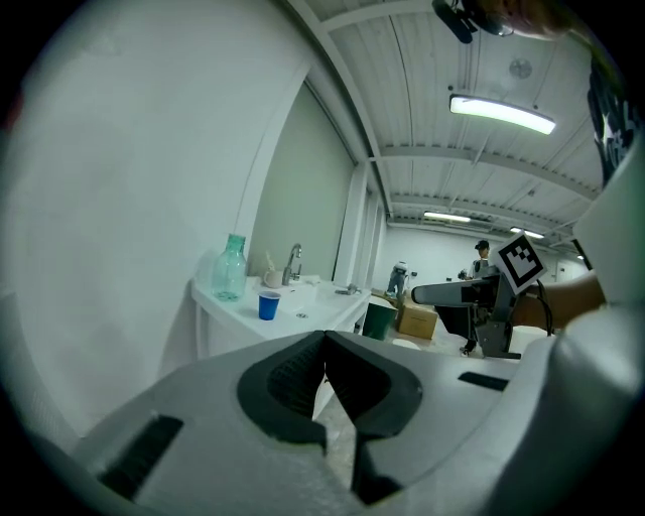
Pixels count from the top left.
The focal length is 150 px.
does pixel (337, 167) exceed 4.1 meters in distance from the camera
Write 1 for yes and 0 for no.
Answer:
0
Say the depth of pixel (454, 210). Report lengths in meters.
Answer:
3.073 meters from the camera.
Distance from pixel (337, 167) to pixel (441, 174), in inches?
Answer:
Just about 89.7 inches.
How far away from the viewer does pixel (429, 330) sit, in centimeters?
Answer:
Approximately 208.2 centimeters.
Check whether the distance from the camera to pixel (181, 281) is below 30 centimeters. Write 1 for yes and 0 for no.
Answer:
0
